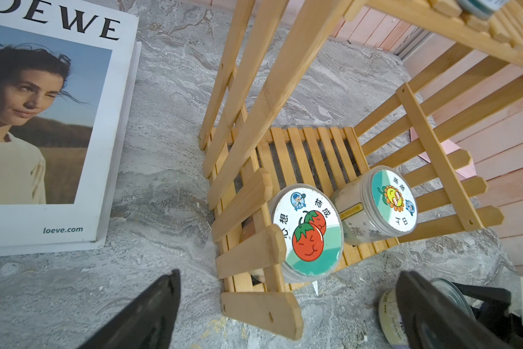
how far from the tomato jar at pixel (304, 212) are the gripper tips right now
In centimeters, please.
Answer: approximately 12.7 centimeters
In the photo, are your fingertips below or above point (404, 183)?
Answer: below
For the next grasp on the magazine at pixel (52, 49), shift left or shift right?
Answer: left
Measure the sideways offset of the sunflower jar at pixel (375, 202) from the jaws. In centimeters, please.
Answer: 10.1 centimeters to the right
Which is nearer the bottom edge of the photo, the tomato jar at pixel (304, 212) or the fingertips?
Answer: the fingertips
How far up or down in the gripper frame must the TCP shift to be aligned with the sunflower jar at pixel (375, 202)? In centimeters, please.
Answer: 8.5 centimeters down
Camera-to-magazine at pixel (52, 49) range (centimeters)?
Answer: approximately 24.6 centimeters
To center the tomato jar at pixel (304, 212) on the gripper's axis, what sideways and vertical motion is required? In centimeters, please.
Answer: 1.5 centimeters to the right and 6.2 centimeters down
